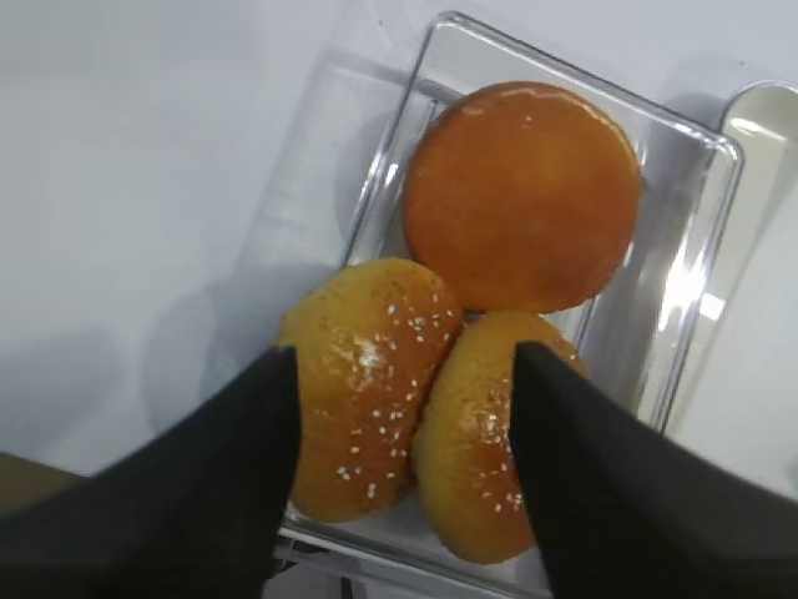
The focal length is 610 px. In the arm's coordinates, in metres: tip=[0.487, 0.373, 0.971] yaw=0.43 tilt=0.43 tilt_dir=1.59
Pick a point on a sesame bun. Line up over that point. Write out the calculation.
Sesame bun: pixel (469, 489)
Going straight down, the gripper lands at: (360, 368)
Offset right in the picture ≈ 0.036 m
Offset up in the picture ≈ -0.040 m
Picture right, in the arm's axes = (cos(yaw), sin(yaw)) = (cos(0.43), sin(0.43)) = (0.909, 0.417)
Picture up, in the arm's axes = (-sin(yaw), cos(yaw)) = (-0.417, 0.909)
Move = offset right * picture right + offset up * picture up = 0.036 * (0.909, 0.417) + (-0.040) * (-0.417, 0.909) = (0.049, -0.021) m
Target = tip + move = (0.487, 0.373) + (0.049, -0.021) = (0.536, 0.352) m
Length of the move = sqrt(0.049^2 + (-0.021)^2) = 0.053 m
Lined up before the move (within 0.02 m)? 0.053 >= 0.02, so no
